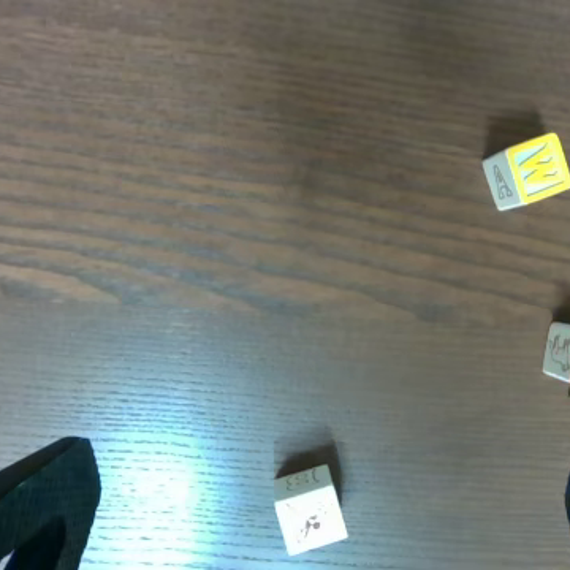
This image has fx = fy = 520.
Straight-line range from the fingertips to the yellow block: 21.8 cm.
